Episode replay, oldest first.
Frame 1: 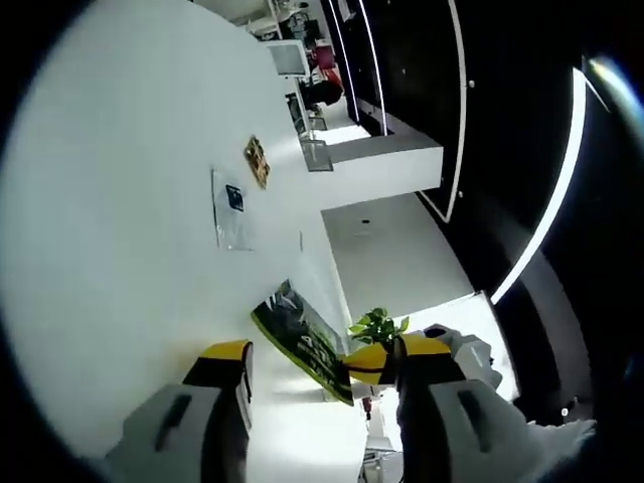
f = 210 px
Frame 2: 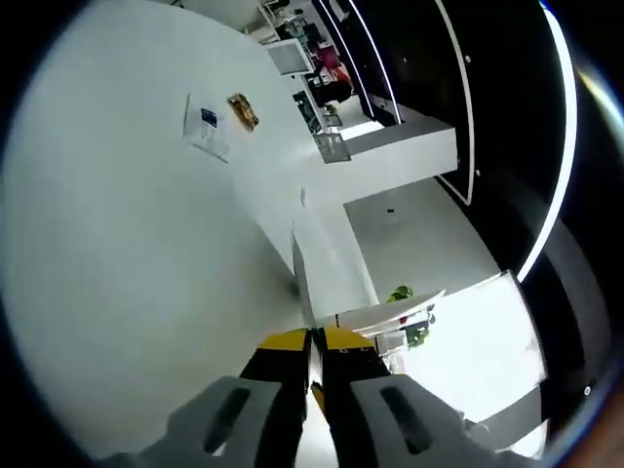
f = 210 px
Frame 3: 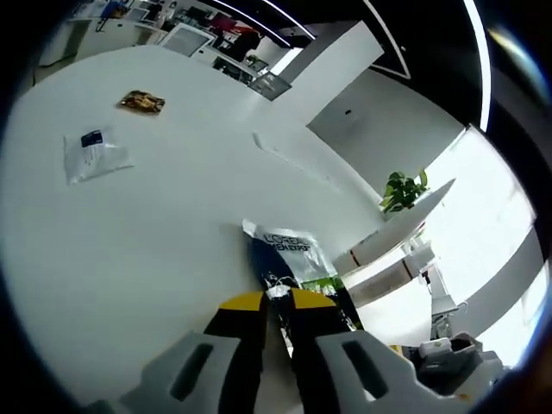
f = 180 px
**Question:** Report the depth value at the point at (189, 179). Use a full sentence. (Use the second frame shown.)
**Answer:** From where the picture was taken, the point at (189, 179) is about 135 millimetres away.

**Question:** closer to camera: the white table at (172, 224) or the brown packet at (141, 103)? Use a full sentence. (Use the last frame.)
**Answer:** In the comparison between the white table at (172, 224) and the brown packet at (141, 103), the closer to the camera is the white table.

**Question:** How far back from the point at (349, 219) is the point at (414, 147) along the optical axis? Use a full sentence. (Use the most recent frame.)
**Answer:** How much farther the point at (414, 147) is than the point at (349, 219) from the camera: 1607 millimetres.

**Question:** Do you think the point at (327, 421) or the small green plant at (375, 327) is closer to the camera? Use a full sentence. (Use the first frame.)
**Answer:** Depth-wise, of the point at (327, 421) and the small green plant at (375, 327), the nearer is the point at (327, 421).

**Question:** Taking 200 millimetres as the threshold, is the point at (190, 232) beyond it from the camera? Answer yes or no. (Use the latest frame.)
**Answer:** no

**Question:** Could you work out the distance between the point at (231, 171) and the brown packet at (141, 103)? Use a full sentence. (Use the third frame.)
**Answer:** The actual distance between the point at (231, 171) and the brown packet at (141, 103) is close to 157 millimetres.

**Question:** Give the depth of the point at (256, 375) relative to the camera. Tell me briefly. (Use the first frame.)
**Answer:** The point at (256, 375) is at a depth of 135 millimetres.

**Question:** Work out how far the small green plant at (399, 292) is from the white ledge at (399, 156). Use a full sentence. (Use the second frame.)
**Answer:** The segment joining the small green plant at (399, 292) and the white ledge at (399, 156) has a length of 2222 millimetres.

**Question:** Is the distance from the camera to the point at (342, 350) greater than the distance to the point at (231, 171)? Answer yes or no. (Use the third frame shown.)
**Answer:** no

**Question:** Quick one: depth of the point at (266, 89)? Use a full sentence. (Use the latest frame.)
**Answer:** The range from the camera to the point at (266, 89) is 1704 millimetres.

